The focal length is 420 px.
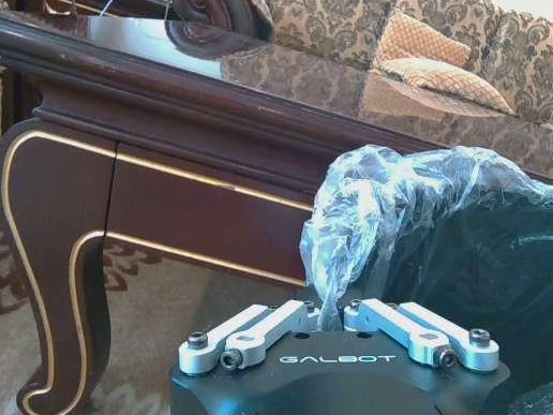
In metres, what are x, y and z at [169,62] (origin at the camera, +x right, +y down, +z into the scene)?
(-0.094, -0.128, 0.375)

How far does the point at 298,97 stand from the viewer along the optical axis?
0.39 metres

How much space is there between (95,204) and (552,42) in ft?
7.09

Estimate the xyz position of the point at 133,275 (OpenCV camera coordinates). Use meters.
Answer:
(-0.296, 0.140, 0.894)

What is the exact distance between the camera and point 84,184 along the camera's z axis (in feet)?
1.44

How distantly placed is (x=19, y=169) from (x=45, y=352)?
0.24 metres

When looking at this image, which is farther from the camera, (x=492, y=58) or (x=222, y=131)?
(x=492, y=58)

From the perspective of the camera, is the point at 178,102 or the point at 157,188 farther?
the point at 157,188

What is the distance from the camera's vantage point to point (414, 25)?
6.051ft

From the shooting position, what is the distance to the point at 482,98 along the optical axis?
1.42m

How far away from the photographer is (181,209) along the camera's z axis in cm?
44.3

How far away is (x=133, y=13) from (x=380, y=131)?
1422 mm

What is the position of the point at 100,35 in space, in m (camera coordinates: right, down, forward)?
(-0.166, -0.162, 0.402)

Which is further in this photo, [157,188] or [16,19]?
[157,188]

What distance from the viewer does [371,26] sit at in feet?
6.22

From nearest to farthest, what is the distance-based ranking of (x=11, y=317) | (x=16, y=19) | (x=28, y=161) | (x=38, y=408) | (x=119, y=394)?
1. (x=16, y=19)
2. (x=28, y=161)
3. (x=38, y=408)
4. (x=119, y=394)
5. (x=11, y=317)

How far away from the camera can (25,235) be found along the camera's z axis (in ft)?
1.53

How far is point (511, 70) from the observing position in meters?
1.89

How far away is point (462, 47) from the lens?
1.87 metres

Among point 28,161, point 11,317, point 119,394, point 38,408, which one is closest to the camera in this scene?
point 28,161

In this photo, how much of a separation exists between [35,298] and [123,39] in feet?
1.02

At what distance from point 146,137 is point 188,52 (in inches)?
4.62

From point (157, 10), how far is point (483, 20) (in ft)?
4.76
